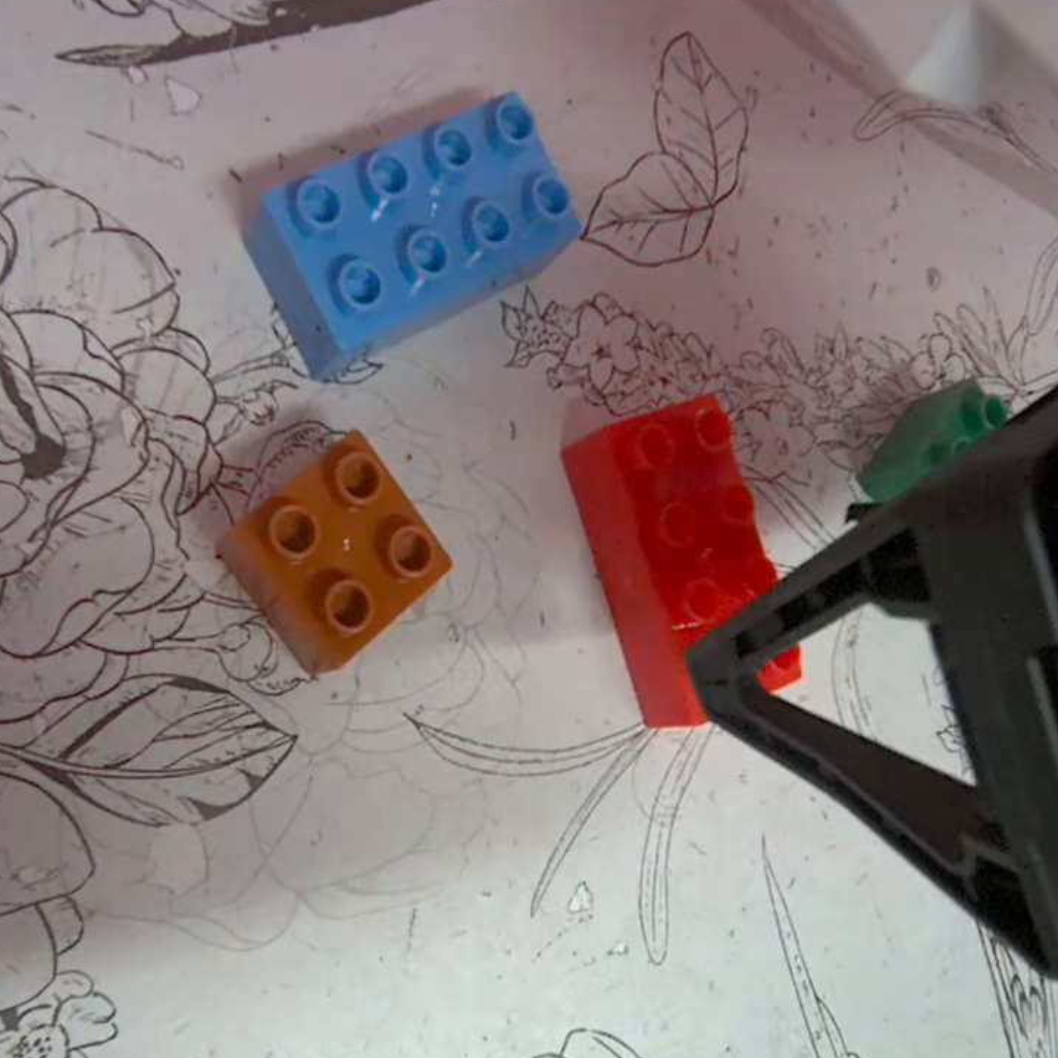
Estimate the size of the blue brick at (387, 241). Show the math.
True span ≈ 6.6 cm
Opposite edges: (275, 299), (548, 159)
Apparent span = sqrt((548 - 275)^2 + (299 - 159)^2) = 307 px
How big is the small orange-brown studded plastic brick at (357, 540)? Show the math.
True span ≈ 3.4 cm
Opposite edges: (265, 614), (407, 500)
Apparent span = sqrt((407 - 265)^2 + (614 - 500)^2) = 182 px
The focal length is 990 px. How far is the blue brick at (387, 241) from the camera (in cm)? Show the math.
Distance = focal length * true span / apparent span = 990 * 6.6 / 307 = 21.3 cm
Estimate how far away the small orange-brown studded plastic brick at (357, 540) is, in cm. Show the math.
Distance = focal length * true span / apparent span = 990 * 3.4 / 182 = 18.5 cm
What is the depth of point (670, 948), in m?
0.23
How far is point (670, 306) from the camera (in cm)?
24.4
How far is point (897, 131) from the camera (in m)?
0.28
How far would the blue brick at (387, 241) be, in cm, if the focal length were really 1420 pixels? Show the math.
Distance = focal length * true span / apparent span = 1420 * 6.6 / 307 = 30.5 cm
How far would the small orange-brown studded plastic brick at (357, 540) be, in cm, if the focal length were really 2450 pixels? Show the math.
Distance = focal length * true span / apparent span = 2450 * 3.4 / 182 = 45.8 cm
